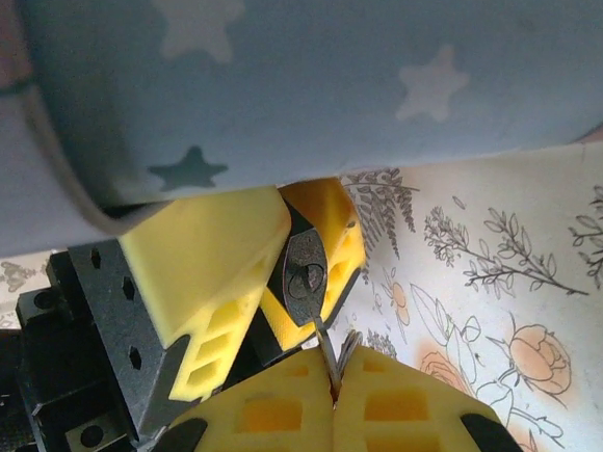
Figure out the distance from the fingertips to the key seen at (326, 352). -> I'd put it at 12mm.
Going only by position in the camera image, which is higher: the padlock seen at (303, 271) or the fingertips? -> In the camera image, the padlock seen at (303, 271) appears higher than the fingertips.
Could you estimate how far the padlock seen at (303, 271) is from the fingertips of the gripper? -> Close to 26mm.
